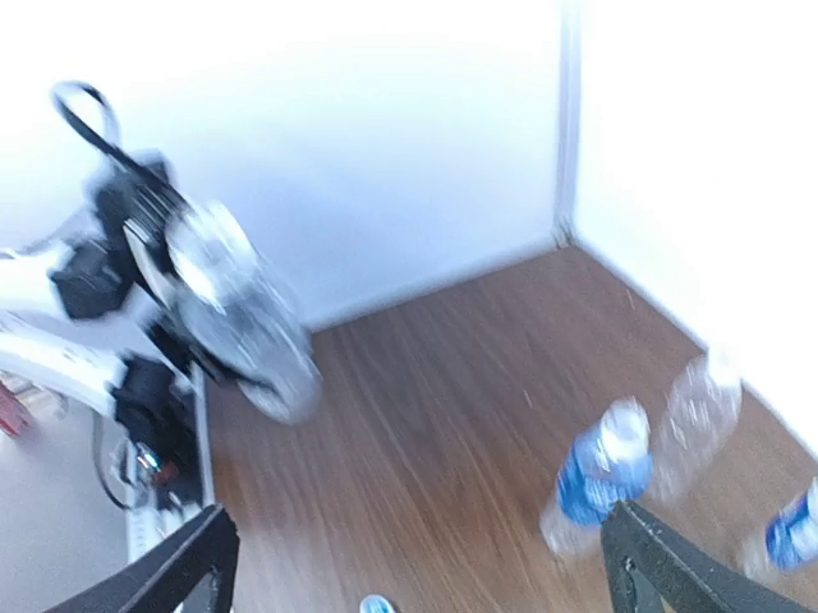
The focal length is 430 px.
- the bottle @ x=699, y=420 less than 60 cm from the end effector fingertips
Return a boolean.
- true
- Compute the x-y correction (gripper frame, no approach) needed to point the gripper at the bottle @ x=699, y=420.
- right 23.9 cm, down 12.6 cm
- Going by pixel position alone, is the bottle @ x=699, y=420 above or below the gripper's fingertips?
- above
